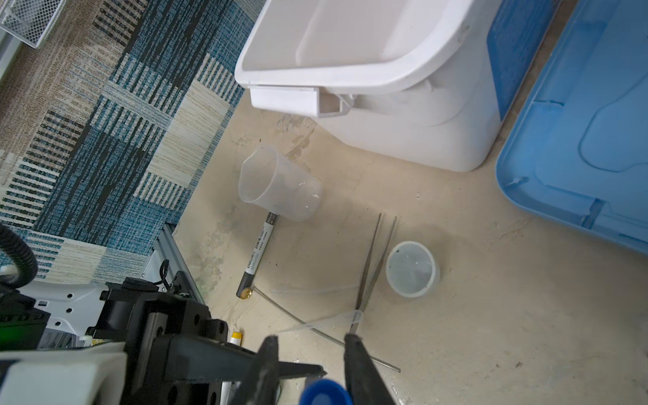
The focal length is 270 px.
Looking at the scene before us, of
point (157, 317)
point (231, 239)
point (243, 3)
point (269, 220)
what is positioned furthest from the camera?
point (243, 3)

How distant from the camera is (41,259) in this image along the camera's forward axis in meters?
0.584

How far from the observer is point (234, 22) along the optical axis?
680 mm

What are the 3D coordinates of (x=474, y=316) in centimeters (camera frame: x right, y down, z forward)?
(12.5, 8.9, 22.9)

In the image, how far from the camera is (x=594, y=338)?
7.33 inches

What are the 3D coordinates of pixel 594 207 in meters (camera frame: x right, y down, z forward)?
(0.195, 0.003, 0.203)

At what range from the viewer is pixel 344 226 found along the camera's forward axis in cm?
34.3

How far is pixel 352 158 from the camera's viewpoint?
0.371 meters

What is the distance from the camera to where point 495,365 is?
0.211 metres

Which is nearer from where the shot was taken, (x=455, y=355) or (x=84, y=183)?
(x=455, y=355)

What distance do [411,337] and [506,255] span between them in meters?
0.107

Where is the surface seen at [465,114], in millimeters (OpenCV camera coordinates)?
(99, -58, 192)

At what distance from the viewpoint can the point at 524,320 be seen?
8.27 inches

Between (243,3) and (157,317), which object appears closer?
(157,317)

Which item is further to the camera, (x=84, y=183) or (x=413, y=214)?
(x=84, y=183)

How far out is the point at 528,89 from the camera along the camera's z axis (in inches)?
10.32

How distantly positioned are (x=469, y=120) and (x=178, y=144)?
0.701 m

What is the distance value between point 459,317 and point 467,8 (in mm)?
215

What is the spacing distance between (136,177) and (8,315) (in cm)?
57.1

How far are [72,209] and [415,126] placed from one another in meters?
0.765

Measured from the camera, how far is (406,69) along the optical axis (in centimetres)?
13.2

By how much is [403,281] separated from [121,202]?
2.339ft

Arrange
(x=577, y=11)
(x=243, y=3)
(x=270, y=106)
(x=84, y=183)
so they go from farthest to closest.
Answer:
(x=243, y=3)
(x=84, y=183)
(x=577, y=11)
(x=270, y=106)
